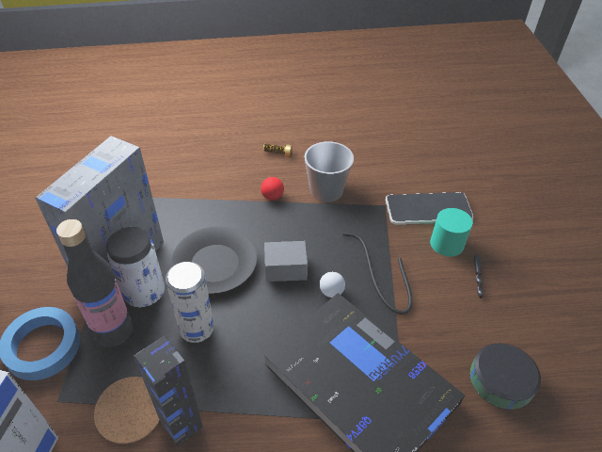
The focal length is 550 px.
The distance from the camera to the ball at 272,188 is 0.99 m.
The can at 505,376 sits 0.75 m from the camera.
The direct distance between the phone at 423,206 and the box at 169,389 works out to 0.58 m.
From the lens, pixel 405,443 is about 0.70 m away.
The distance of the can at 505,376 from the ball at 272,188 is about 0.48 m.
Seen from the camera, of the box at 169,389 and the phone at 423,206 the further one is the phone.
